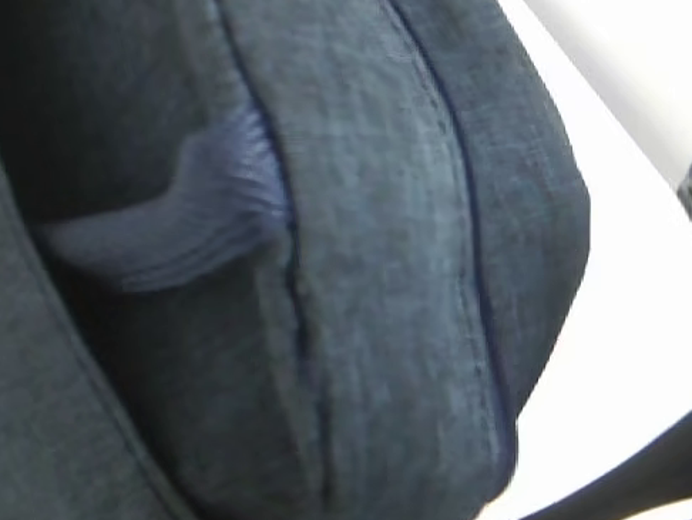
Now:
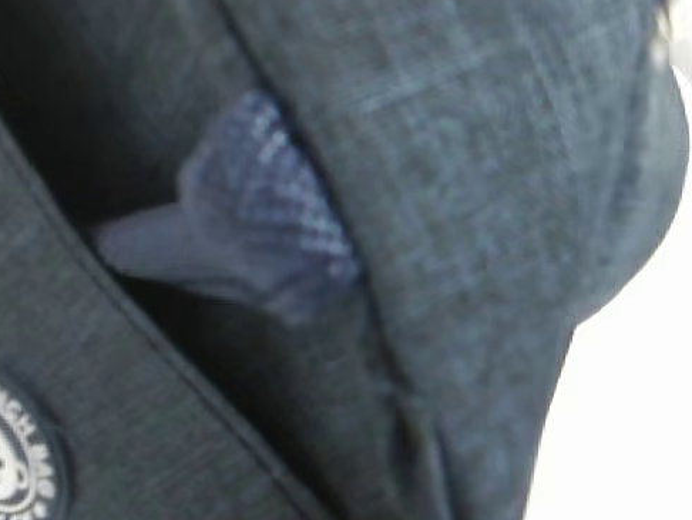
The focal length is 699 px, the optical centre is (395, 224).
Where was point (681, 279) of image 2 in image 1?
[650, 372]
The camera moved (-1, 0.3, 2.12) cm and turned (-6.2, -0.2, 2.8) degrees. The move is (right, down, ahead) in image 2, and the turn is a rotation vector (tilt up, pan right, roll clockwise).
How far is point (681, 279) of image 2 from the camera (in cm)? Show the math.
Same point in image 1: (650, 372)
Lens distortion: small
Corrected for the turn = (650, 372) rotated by (6.2, 0.2, -2.8) degrees = (654, 282)
Shift in x = 654 − 681 = -27 px
Pixels from centre = 654 − 395 = 259 px
Depth = (focal length × move right − pixels from centre × move ahead) / shift = (699 × (-1) − 259 × 2.12) / (-27) = (-699 − 549.08) / (-27) = -1248.08 / (-27) = 46.2 cm
